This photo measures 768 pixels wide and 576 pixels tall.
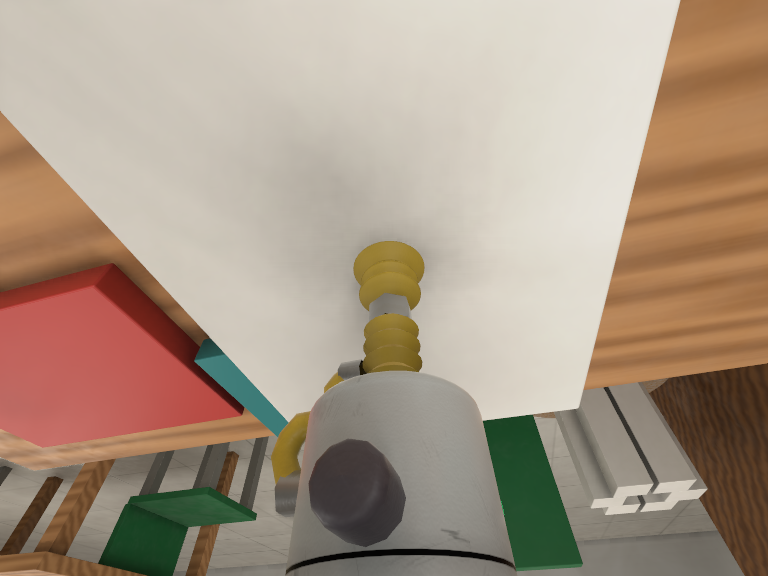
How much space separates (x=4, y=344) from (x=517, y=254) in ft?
1.470

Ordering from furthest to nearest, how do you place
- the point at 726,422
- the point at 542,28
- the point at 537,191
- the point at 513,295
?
the point at 726,422 > the point at 513,295 > the point at 537,191 > the point at 542,28

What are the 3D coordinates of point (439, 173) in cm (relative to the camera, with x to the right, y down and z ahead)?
(1.6, -3.2, 10.1)

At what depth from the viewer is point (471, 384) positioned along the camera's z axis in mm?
176

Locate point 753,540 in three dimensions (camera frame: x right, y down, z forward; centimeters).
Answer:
(92.4, 63.1, 89.0)

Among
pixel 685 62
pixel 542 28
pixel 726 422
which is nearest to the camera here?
pixel 542 28

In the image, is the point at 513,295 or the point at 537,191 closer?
the point at 537,191

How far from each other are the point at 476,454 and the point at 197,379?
375 mm

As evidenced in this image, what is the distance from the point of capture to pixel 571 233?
0.378ft

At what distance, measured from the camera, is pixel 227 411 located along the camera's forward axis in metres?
0.415

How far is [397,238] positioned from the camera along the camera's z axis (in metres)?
0.116

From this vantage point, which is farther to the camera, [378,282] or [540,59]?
[378,282]

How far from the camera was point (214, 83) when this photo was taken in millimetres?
84

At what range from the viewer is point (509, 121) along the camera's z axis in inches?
3.59

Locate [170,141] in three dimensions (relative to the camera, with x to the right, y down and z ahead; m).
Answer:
(-0.056, -0.039, 0.094)

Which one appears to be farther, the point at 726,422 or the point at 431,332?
the point at 726,422

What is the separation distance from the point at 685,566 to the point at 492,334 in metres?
5.369

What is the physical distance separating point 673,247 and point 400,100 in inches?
12.47

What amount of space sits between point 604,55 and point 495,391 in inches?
5.72

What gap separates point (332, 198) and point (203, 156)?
3.6 centimetres

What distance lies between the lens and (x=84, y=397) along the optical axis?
390mm

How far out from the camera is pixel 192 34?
7.8 centimetres

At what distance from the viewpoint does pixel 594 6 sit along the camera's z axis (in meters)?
0.076
